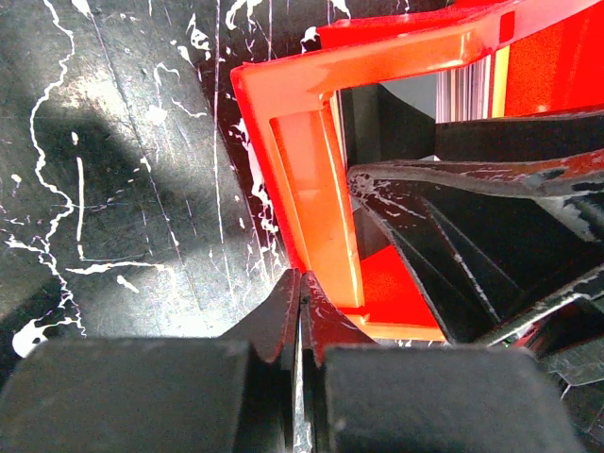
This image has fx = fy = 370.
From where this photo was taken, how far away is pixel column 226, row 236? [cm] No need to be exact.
16
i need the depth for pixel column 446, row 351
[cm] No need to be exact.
3
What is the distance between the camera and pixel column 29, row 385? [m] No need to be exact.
0.03
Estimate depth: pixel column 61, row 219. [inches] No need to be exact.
5
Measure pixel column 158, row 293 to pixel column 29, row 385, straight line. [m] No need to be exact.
0.13
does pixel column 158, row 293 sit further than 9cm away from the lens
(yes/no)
yes
